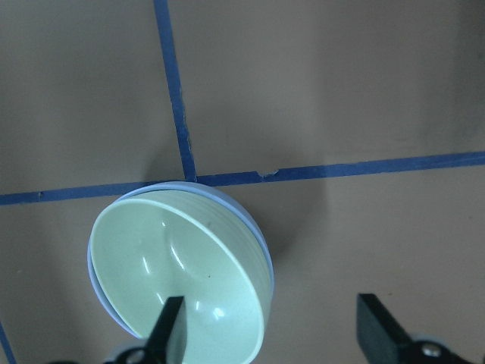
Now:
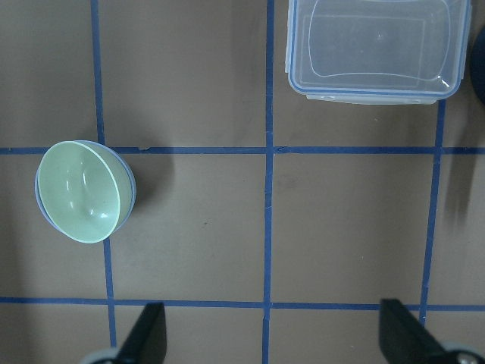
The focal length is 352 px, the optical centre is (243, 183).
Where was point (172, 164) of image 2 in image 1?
[321, 196]
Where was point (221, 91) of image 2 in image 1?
[428, 39]
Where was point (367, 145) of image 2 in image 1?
out of view
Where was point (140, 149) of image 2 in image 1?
[261, 175]
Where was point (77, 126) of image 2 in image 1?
[143, 144]
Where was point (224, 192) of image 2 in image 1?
[429, 241]
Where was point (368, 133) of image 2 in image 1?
out of view
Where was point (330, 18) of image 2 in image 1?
out of view
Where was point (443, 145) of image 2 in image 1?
out of view
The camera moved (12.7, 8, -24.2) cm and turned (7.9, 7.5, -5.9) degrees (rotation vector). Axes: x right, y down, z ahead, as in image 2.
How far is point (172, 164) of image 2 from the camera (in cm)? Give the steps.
Same point in image 1: (321, 196)
Lens distortion: small
Without the rotation = (321, 196) rotated by (-7.9, -7.5, 5.9) degrees = (270, 250)
Disparity in x = 270 - 172 = 98 px
Pixels from centre = 270 - 243 = 27 px
Depth = (focal length * move right - pixels from centre * move ahead) / disparity = (352 * 12.7 - 27 * (-24.2)) / 98 = (4470.4 - (-653.4)) / 98 = 5123.8 / 98 = 52.3 cm
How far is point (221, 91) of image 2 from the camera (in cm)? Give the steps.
Same point in image 1: (428, 39)
Lens distortion: small
Without the rotation = (428, 39) rotated by (-7.9, -7.5, 5.9) degrees = (377, 115)
Disparity in x = 377 - 221 = 156 px
Pixels from centre = 377 - 243 = 134 px
Depth = (focal length * move right - pixels from centre * move ahead) / disparity = (352 * 12.7 - 134 * (-24.2)) / 156 = (4470.4 - (-3242.8)) / 156 = 7713.2 / 156 = 49.4 cm
